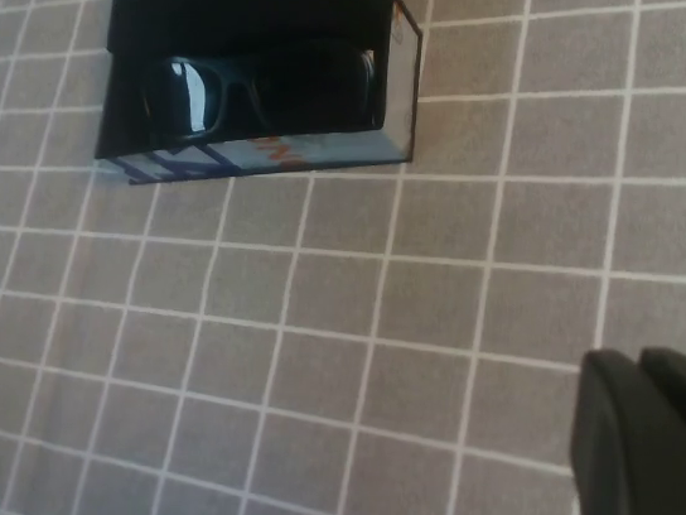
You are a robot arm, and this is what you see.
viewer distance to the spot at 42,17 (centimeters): 50.5
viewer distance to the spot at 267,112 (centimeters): 36.4
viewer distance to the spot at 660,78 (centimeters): 32.5
